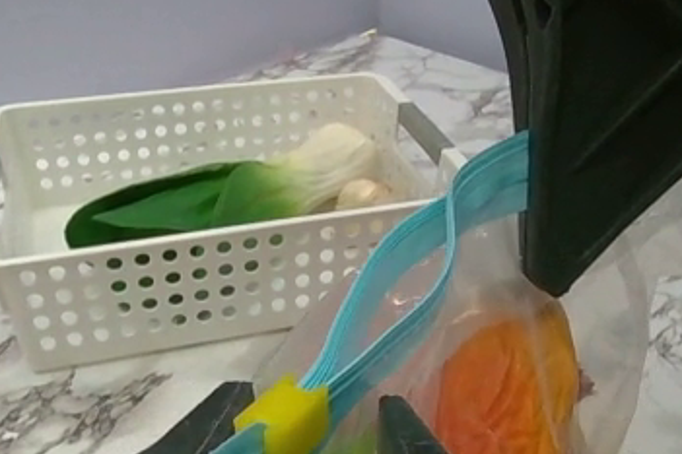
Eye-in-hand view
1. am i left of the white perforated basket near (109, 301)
no
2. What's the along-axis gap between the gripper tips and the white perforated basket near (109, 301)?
19.7 cm more.
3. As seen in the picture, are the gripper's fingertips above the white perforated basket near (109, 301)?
No.
